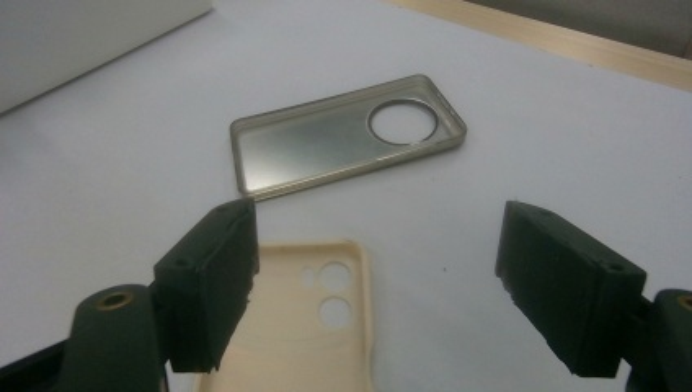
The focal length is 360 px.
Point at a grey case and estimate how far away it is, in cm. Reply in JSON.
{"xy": [327, 147], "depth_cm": 26.3}
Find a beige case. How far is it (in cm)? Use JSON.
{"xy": [310, 325], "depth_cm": 18.1}
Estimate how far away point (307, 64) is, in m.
0.330
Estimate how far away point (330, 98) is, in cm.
29.7
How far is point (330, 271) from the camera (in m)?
0.201
